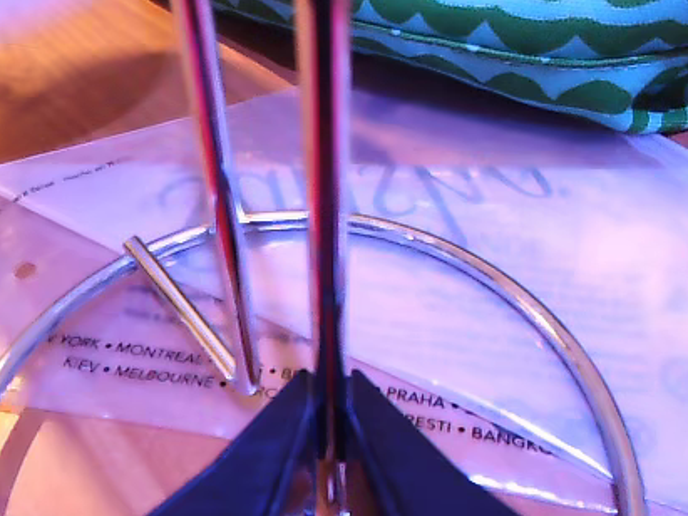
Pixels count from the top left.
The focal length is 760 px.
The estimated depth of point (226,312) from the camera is 18 centimetres.
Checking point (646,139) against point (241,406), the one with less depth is point (241,406).
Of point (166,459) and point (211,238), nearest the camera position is point (166,459).
